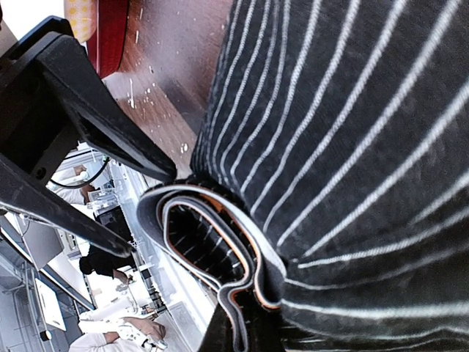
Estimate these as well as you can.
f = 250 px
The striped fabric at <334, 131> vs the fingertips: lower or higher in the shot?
Higher.
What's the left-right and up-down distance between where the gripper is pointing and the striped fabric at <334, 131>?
1.9 centimeters right, 7.5 centimeters up.
